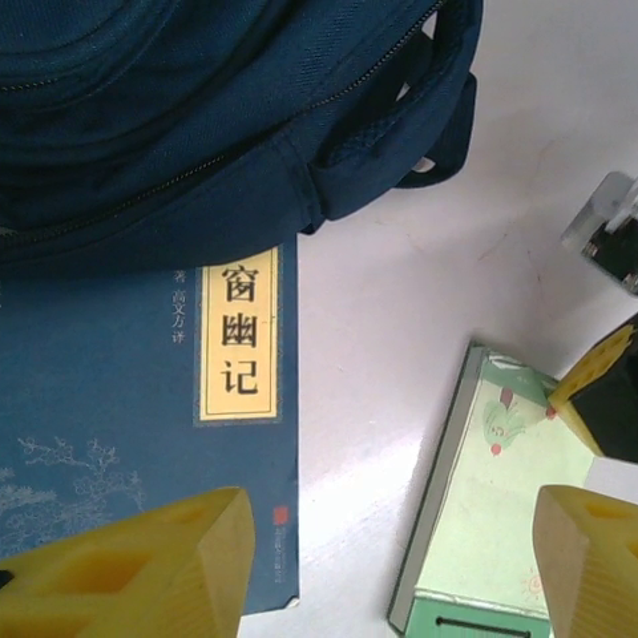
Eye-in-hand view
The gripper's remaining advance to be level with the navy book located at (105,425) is 8 cm.
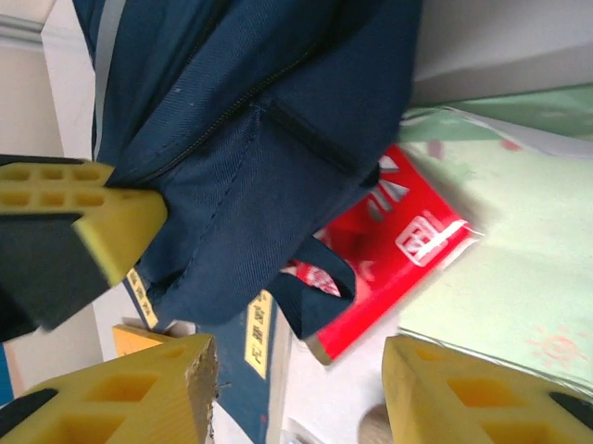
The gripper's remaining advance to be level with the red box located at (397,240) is 10 cm.
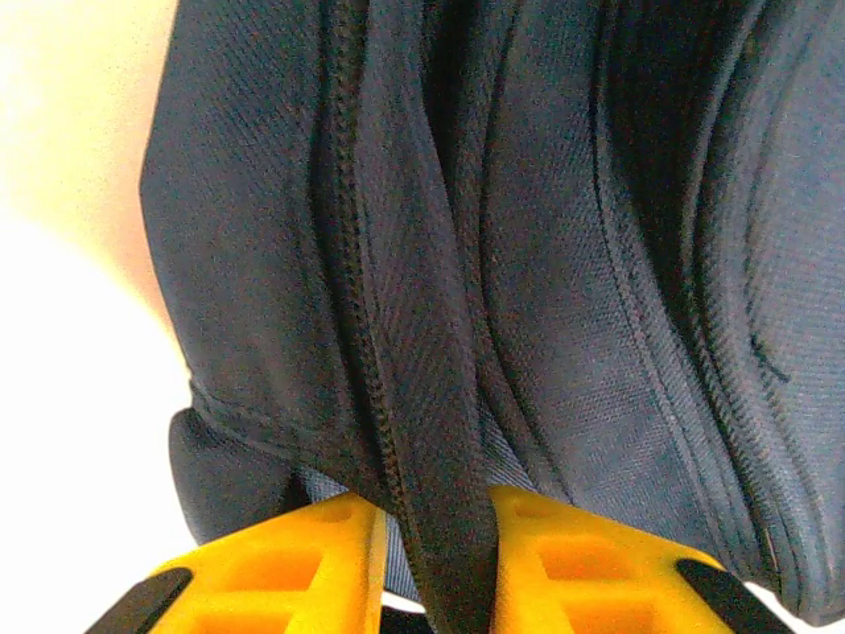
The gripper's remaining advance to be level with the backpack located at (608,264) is 2 cm.
